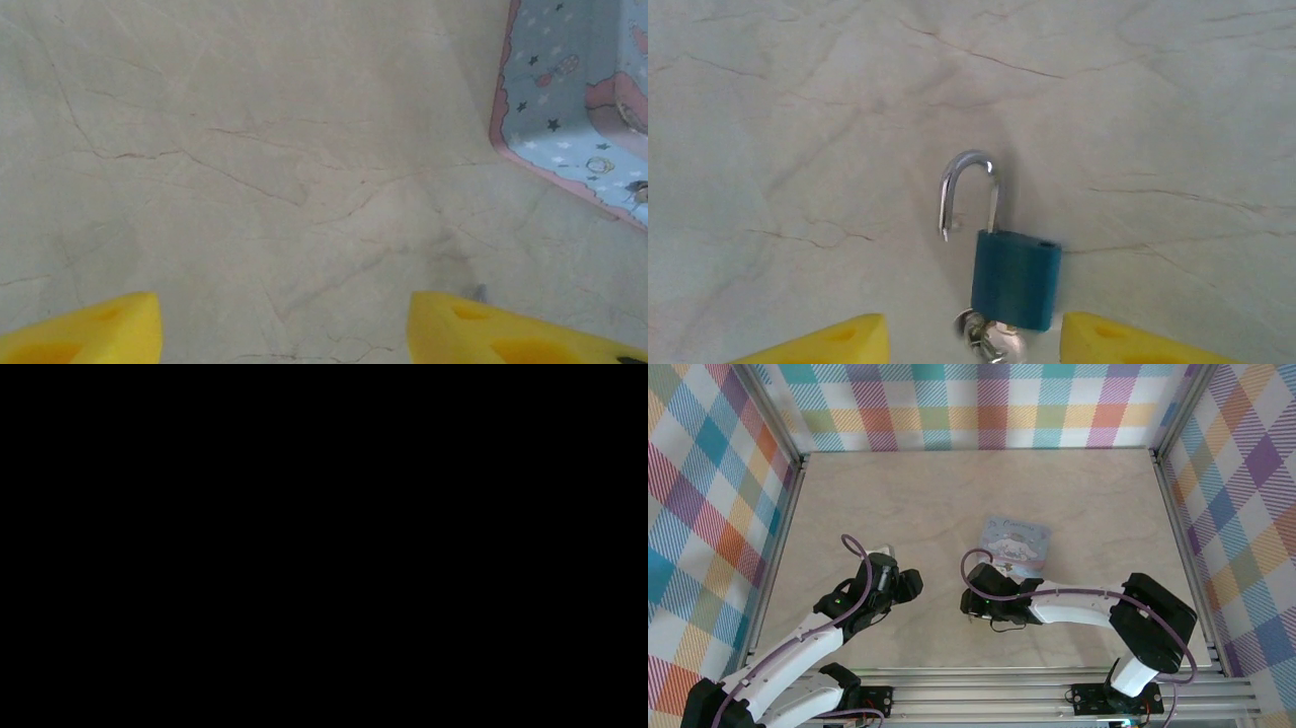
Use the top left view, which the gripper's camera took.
**The box at (579, 113) sits on which side of the fingers, left or right?**
To grasp the box at (579, 113), the jaws have to slide right.

